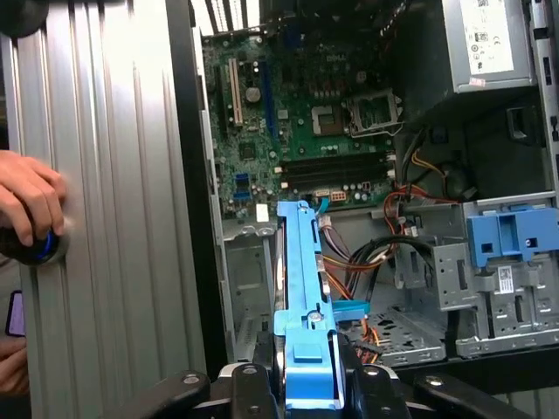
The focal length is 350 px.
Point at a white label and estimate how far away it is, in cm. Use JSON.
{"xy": [486, 26], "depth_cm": 32.9}
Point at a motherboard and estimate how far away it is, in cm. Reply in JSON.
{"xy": [306, 113], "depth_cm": 46.4}
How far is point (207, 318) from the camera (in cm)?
29.7
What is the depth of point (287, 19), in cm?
43.3
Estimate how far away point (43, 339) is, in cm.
45.5
